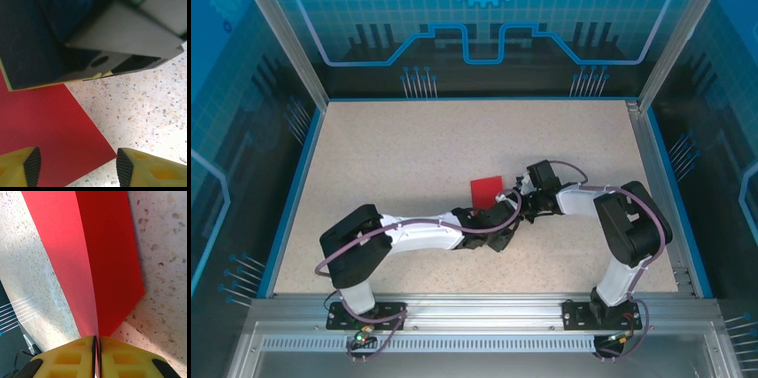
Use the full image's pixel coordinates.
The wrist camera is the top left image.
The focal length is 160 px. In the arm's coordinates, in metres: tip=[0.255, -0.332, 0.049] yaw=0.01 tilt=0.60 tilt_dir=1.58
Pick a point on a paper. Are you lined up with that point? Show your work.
Paper: pixel (38, 121)
Spot straight below the gripper: (78, 144)
Offset right in the image ≈ -0.033 m
Offset up in the image ≈ 0.018 m
Image right, in the arm's axes = (cos(yaw), sin(yaw)) = (cos(0.01), sin(0.01)) = (1.000, 0.010)
Image up, in the arm's axes = (-sin(yaw), cos(yaw)) = (-0.010, 1.000)
Move = offset right × image right + offset up × image up = -0.033 × (1.000, 0.010) + 0.018 × (-0.010, 1.000) = (-0.033, 0.018) m
Target = tip + move = (0.255, -0.332) + (-0.033, 0.018) = (0.222, -0.314) m
Distance to move = √((-0.033)² + 0.018²) = 0.038 m
Lined up (within 0.02 m)? 0.038 ≥ 0.02, so no
